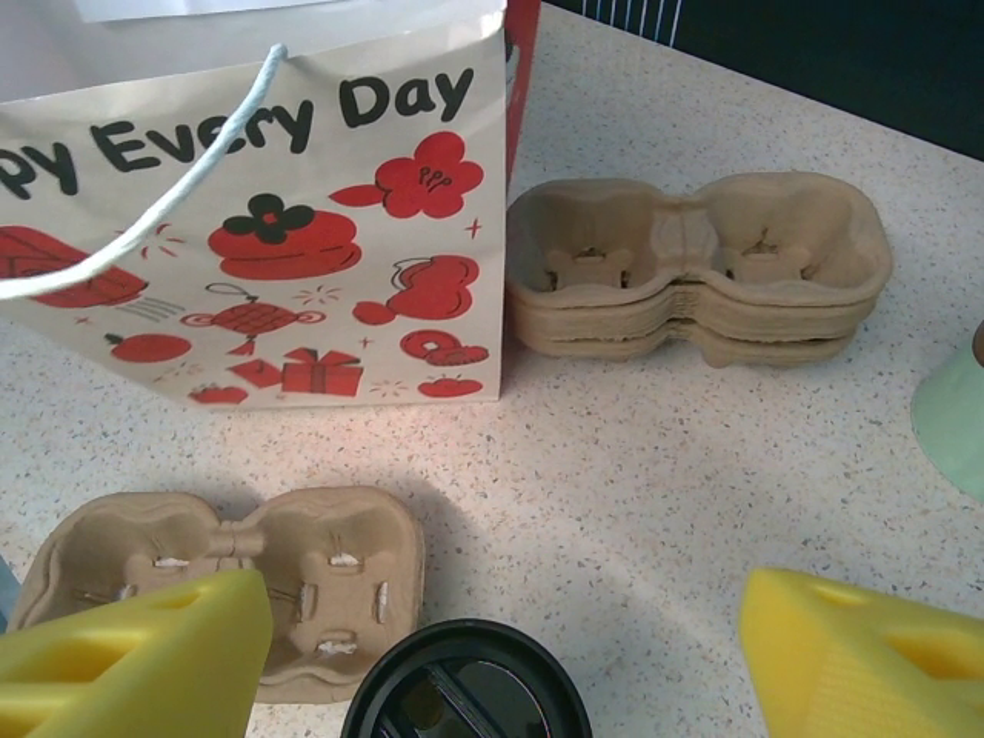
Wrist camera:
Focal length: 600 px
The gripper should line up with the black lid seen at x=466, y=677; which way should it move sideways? Left
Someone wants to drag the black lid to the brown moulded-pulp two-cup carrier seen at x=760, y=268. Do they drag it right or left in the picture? Right
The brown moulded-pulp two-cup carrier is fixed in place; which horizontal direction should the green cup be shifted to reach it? Left
